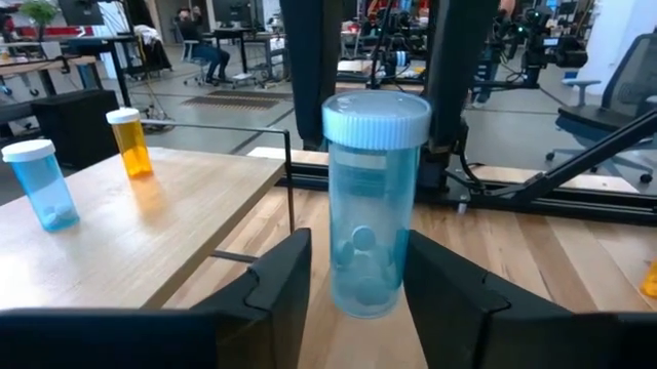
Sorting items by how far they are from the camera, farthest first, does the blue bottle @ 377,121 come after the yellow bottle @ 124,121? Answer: yes
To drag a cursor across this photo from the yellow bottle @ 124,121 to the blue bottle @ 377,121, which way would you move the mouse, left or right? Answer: right
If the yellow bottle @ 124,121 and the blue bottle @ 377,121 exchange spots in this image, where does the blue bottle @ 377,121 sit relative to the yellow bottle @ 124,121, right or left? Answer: left
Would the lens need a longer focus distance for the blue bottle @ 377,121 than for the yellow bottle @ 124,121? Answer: no
